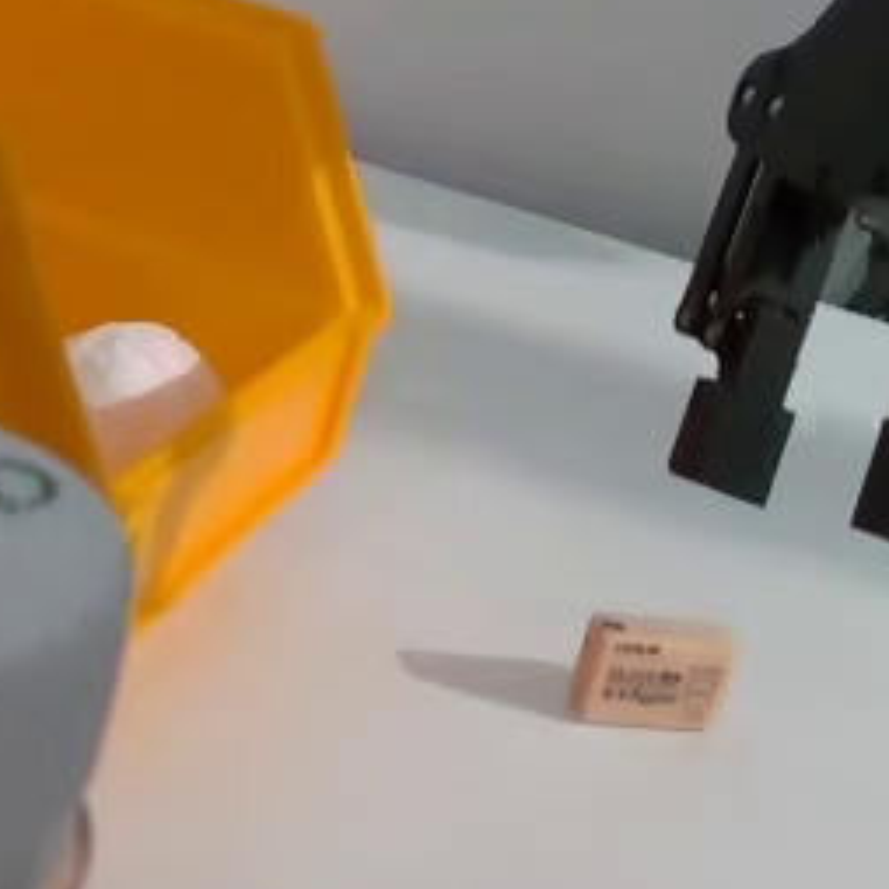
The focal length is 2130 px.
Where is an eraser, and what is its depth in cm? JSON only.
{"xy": [645, 670], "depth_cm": 46.0}
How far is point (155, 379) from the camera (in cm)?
45.5
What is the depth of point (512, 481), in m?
0.566
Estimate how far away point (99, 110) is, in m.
0.489
